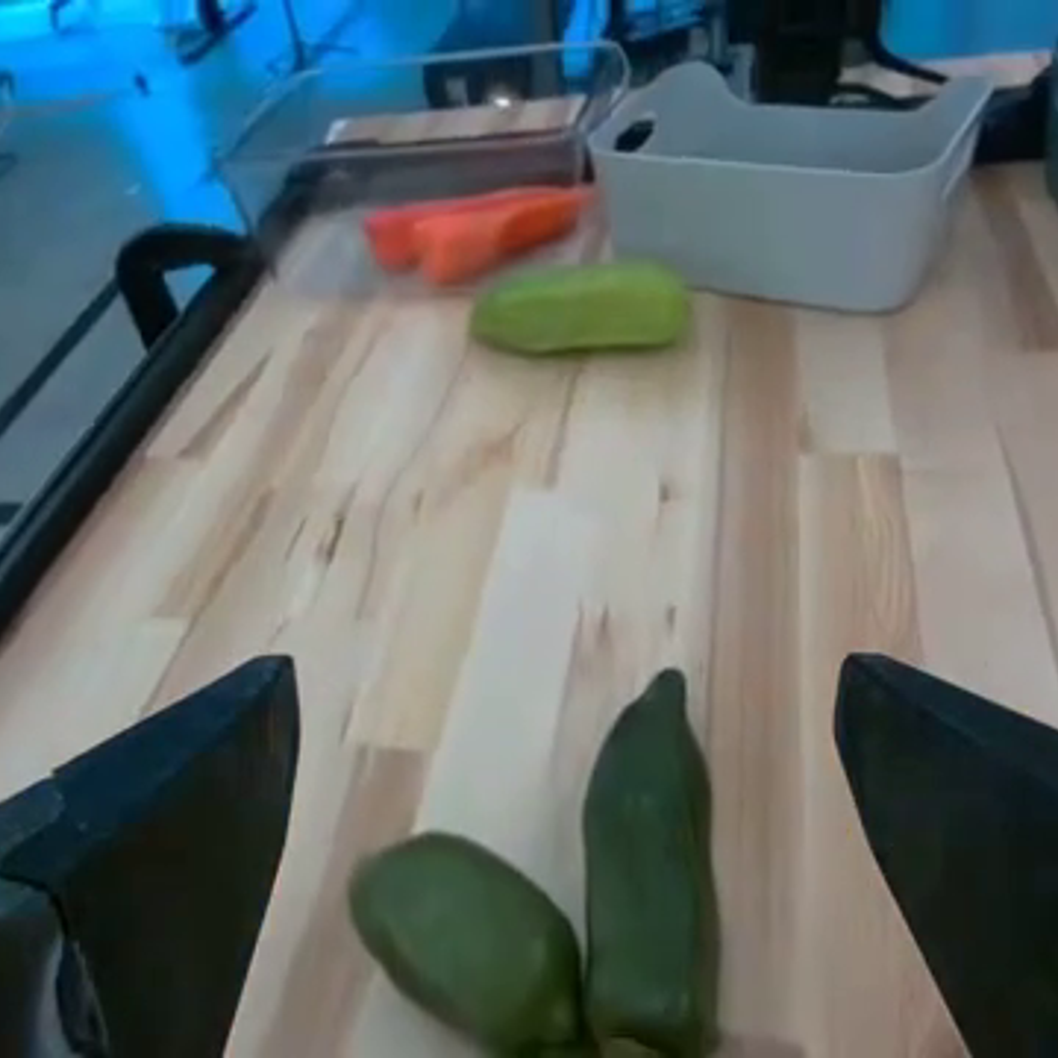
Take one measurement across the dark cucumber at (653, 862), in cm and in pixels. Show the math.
Actual span ≈ 3.9 cm
Edges: (586, 864), (710, 862)
Span in the image = √((710 - 586)² + (864 - 862)²) = 124 px
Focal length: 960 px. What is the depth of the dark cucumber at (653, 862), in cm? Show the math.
Distance = focal length × actual span / span in the image = 960 × 3.9 / 124 = 30.2 cm
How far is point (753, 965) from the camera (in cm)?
28.3
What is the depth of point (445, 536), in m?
0.444
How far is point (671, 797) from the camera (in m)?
0.300
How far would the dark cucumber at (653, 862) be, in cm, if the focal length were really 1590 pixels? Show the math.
Distance = focal length × actual span / span in the image = 1590 × 3.9 / 124 = 50.0 cm
